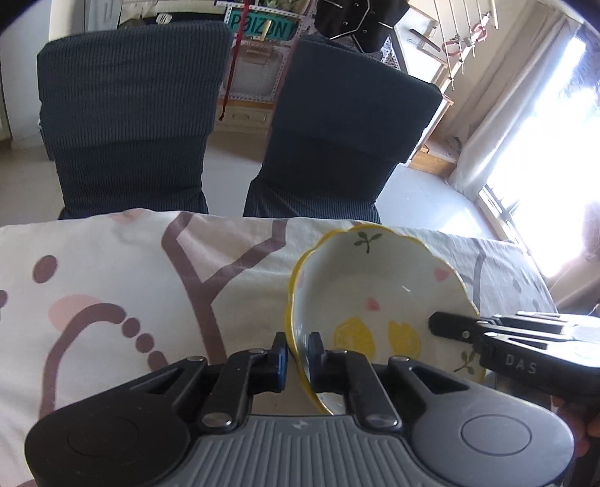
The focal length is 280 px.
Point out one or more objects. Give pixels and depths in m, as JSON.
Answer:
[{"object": "cloth-covered bench", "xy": [113, 281], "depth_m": 0.159}, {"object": "bowl", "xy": [375, 296], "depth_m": 0.200}]

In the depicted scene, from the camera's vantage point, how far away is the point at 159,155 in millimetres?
516

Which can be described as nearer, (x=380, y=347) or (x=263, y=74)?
(x=380, y=347)

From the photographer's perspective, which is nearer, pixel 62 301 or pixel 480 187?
pixel 62 301

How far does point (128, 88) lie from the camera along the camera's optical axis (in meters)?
0.358

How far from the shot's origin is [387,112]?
576 mm

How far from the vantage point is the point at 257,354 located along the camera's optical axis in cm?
10.2

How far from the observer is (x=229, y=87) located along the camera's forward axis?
127.9 centimetres

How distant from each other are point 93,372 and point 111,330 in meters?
0.030

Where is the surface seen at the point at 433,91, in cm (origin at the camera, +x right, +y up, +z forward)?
(32.6, 44.2, 51.5)

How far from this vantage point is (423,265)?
0.201 metres

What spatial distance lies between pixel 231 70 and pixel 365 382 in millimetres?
1641

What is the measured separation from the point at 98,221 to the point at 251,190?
1.954 feet

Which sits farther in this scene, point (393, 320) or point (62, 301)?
point (393, 320)

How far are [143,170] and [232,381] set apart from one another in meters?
0.618

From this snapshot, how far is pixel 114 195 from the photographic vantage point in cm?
54.7

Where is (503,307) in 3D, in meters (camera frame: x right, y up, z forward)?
(0.251, -0.042, 0.275)

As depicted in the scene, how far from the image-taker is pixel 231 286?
0.609ft
